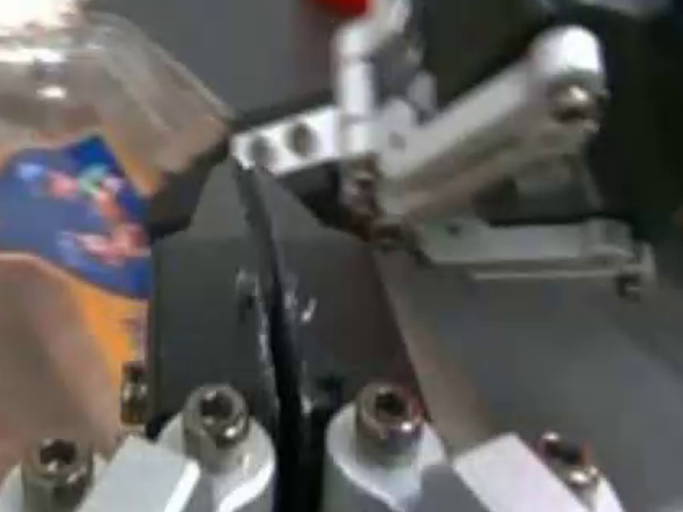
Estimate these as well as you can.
### Check whether the surface at (208, 473) lies at a greater depth than the surface at (496, 21). Answer yes or no.
No

### I want the one farther from the camera, the surface at (386, 438) or the surface at (522, 293).
surface at (522, 293)

### Tell me the distance from the viewpoint to the surface at (293, 65). Answer in cm. Just the number.
34.4

### camera to the surface at (139, 494) longer than camera to the surface at (285, 381)? Answer yes or no.
No

### Determine the distance from the surface at (522, 293) to the surface at (285, 381). Answer in cm. Just the number.
16.4

### Determine the distance from the surface at (496, 21) to the surface at (208, 473). Answer in cm. Just the number.
6.6

